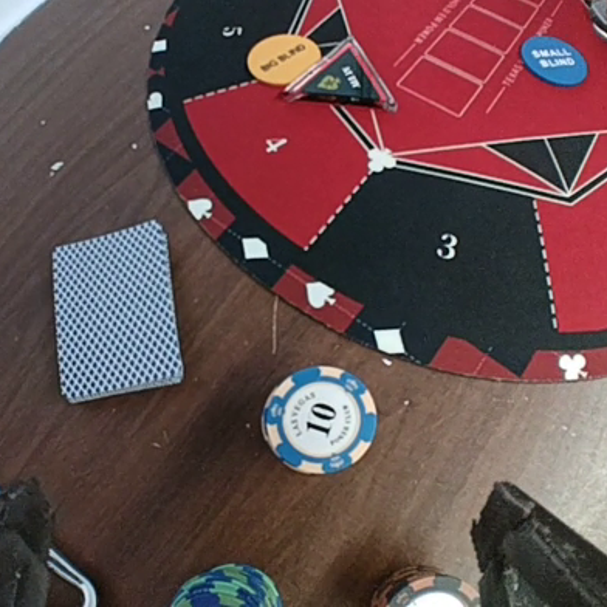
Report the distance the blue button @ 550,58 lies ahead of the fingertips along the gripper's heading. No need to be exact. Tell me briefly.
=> 272 mm from the fingertips.
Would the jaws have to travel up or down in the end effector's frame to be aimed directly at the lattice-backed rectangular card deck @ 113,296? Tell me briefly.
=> Move down.
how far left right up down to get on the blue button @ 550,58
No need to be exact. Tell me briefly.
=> Shift 198 mm to the right and 83 mm up.
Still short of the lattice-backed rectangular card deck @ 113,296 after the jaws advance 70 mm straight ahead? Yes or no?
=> yes
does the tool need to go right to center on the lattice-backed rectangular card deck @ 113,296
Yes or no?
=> no
